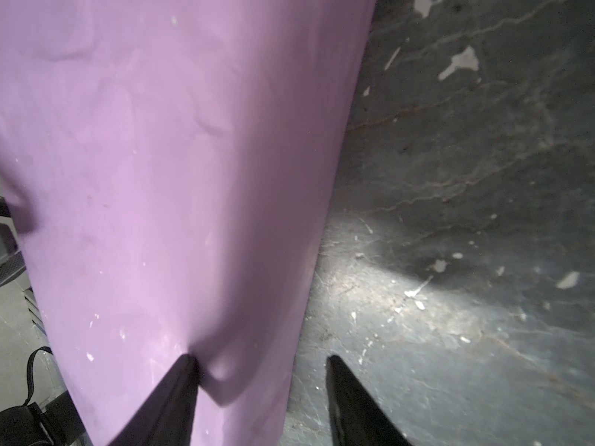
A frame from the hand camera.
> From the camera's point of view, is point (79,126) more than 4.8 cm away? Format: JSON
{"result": true}
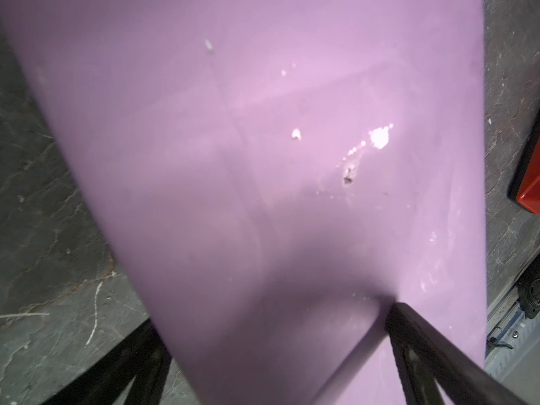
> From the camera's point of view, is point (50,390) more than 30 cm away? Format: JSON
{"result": false}
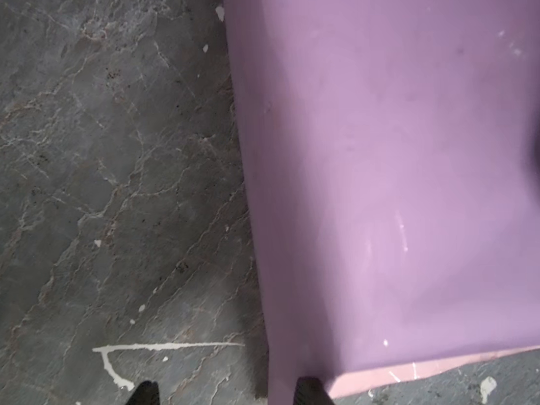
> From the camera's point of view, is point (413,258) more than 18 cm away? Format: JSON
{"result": false}
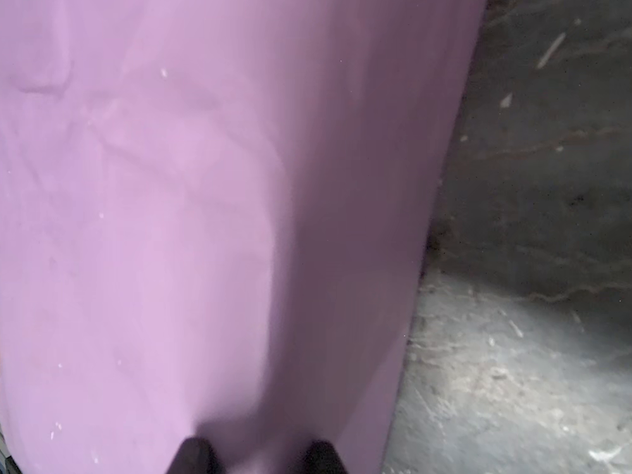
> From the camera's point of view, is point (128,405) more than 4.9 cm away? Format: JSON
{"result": true}
